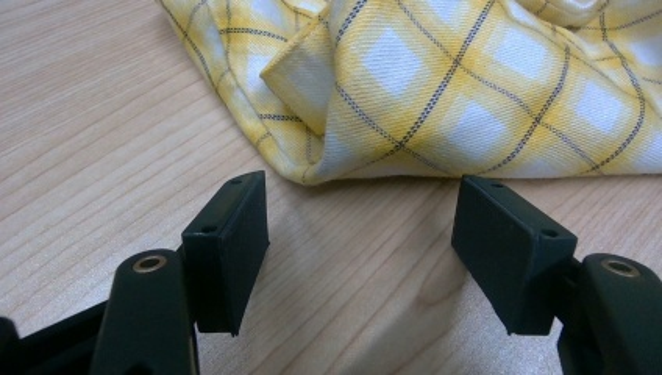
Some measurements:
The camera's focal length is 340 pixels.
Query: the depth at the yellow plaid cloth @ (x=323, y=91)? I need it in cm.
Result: 10.1
